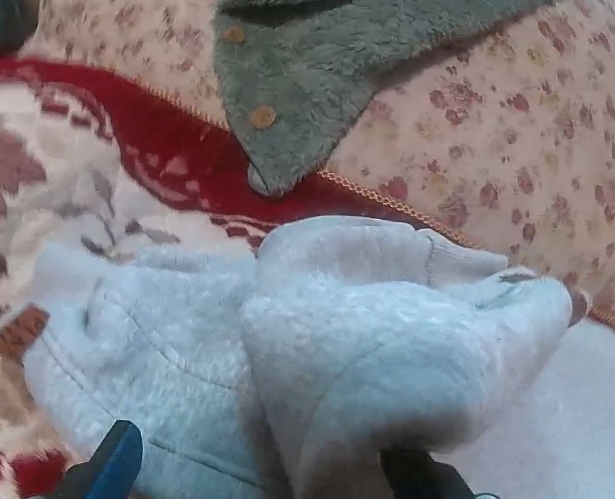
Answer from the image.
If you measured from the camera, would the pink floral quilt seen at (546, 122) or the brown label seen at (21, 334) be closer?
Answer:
the brown label
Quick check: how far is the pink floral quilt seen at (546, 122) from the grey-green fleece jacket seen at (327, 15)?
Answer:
11.8 inches
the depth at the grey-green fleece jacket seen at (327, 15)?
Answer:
15.5 inches
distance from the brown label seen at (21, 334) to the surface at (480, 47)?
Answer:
22.0 inches
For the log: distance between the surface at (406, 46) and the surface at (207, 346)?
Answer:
15.4 inches
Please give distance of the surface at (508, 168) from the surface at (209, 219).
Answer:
14.0 inches
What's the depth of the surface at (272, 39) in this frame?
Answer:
16.4 inches
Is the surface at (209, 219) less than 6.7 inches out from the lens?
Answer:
no
